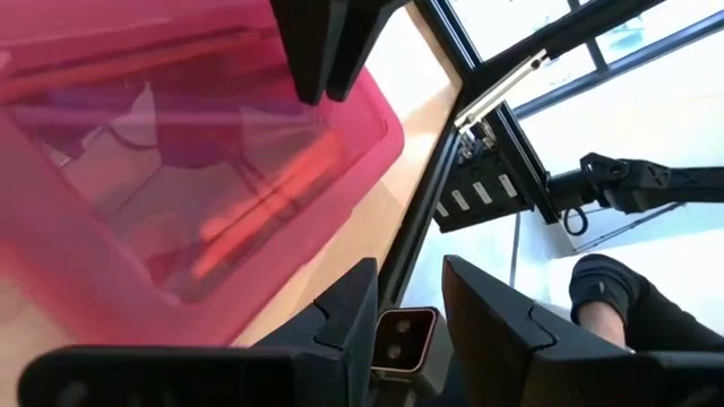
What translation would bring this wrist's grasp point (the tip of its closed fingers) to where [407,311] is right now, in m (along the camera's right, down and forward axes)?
(0.018, 0.049, 0.130)

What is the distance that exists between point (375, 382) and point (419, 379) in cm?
3.0

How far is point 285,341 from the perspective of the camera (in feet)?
0.194

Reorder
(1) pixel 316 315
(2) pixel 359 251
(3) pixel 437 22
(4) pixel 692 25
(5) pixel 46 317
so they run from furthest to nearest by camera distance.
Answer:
(4) pixel 692 25
(3) pixel 437 22
(2) pixel 359 251
(5) pixel 46 317
(1) pixel 316 315

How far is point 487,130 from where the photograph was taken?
57.9 cm

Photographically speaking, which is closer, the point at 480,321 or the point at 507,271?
the point at 480,321

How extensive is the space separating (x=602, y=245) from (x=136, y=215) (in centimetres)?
375.2

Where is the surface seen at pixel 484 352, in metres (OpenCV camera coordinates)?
(0.023, 0.028, 0.070)

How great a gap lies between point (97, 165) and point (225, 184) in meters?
0.060

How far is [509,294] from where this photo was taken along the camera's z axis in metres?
0.076

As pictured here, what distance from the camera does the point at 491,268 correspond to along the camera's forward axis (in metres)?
2.448

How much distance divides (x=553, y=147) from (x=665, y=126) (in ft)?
2.310

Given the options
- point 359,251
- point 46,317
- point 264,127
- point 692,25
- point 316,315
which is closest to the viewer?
point 316,315

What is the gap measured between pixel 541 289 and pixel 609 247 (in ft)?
2.417

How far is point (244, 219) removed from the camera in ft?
0.678

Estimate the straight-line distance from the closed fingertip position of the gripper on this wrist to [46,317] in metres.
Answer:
0.138

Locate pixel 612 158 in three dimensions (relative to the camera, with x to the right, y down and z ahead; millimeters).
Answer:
(384, -75, 564)

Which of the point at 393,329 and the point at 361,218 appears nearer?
the point at 393,329

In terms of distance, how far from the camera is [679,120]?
7.954 ft

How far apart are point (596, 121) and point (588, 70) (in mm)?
429

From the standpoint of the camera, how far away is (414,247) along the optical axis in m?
0.323

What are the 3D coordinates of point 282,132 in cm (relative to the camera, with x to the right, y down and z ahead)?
(-5.5, -4.9, 24.1)

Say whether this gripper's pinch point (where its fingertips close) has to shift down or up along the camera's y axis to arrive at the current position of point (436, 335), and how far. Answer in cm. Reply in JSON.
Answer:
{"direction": "down", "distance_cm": 5.8}

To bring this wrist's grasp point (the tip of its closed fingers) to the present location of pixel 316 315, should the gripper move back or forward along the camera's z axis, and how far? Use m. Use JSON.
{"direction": "back", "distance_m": 0.041}

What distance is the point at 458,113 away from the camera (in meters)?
0.485

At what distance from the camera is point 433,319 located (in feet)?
0.741
